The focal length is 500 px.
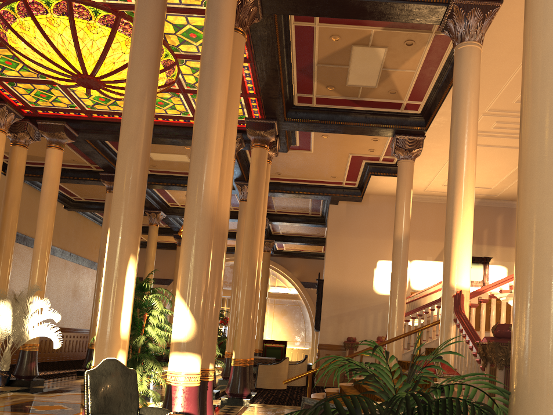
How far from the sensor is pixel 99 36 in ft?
28.4

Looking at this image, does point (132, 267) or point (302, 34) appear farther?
point (302, 34)

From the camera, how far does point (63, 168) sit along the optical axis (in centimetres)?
1639

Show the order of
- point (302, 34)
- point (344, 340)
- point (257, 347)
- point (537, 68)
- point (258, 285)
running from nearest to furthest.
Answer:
point (537, 68) → point (302, 34) → point (258, 285) → point (344, 340) → point (257, 347)

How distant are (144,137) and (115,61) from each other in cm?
362

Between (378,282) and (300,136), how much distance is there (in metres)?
6.00

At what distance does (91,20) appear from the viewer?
27.8 feet

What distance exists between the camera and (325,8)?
748cm

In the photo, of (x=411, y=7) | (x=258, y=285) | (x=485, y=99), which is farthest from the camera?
(x=258, y=285)

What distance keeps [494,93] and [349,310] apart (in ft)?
26.8

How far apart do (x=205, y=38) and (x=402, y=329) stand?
685cm

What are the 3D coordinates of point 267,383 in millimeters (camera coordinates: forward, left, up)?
(13139, 207, -4739)

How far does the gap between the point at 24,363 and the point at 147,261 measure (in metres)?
8.29

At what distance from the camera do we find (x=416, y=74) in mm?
9340

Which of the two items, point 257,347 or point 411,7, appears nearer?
point 411,7

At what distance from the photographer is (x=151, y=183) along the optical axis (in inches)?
642

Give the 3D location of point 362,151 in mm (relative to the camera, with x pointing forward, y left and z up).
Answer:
(13030, -2170, 1381)

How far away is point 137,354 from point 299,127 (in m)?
6.47

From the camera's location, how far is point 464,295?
6088 millimetres

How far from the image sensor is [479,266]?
1565 cm

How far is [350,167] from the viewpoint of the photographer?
1417 centimetres

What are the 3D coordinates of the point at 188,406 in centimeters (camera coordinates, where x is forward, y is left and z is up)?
(517, 91, -210)
